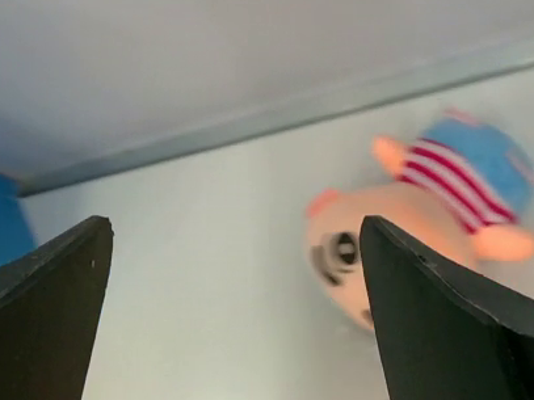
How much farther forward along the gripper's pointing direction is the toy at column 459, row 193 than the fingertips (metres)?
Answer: ~0.111 m
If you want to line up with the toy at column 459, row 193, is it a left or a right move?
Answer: Right
